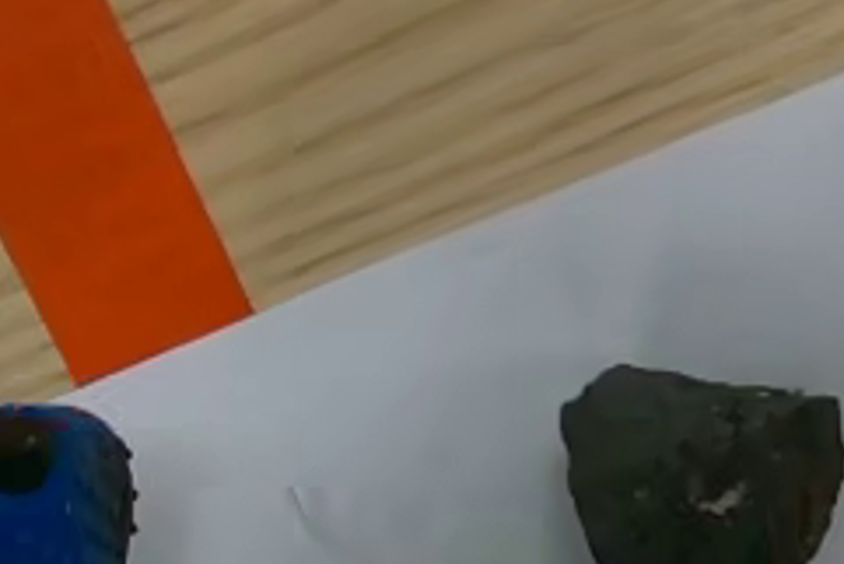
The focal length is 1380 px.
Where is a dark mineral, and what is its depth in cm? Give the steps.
Pixel: (702, 481)
Endpoints: (568, 484), (828, 523)
Apparent span = sqrt((828 - 568)**2 + (523 - 484)**2) = 263 px
Real span ~ 2.6 cm
Distance = focal length * real span / apparent span = 1380 * 2.6 / 263 = 13.6 cm
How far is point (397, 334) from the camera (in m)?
0.138
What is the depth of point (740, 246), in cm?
13.4
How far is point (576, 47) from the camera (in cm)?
13.0
